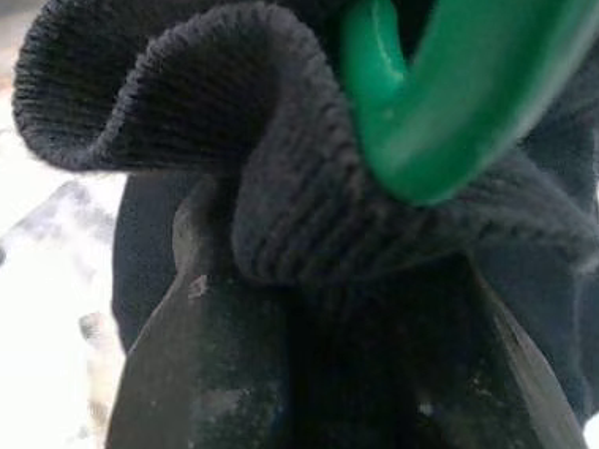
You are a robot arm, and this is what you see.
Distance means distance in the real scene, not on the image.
Estimate the distance that separates pixel (18, 228) and pixel (520, 98). Tell me briefly. Answer: Pixel (18, 228) and pixel (520, 98) are 96.7 cm apart.
How far apart, point to point, are pixel (146, 84) and pixel (258, 290)? Tell me briefly. Answer: The distance separating pixel (146, 84) and pixel (258, 290) is roughly 2.3 cm.
Tell which is farther away: pixel (18, 228) or pixel (258, 290). Use a full sentence. Answer: Between pixel (18, 228) and pixel (258, 290), the one lying at greater depth is pixel (18, 228).
what is distance of pixel (146, 84) to the camera
Tell me briefly. Answer: The distance from the camera to pixel (146, 84) is 6.1 cm.
How much larger is the depth of pixel (89, 275) than that of pixel (520, 98)? Tell me briefly. Answer: The extra depth of pixel (89, 275) over pixel (520, 98) is 80.4 cm.
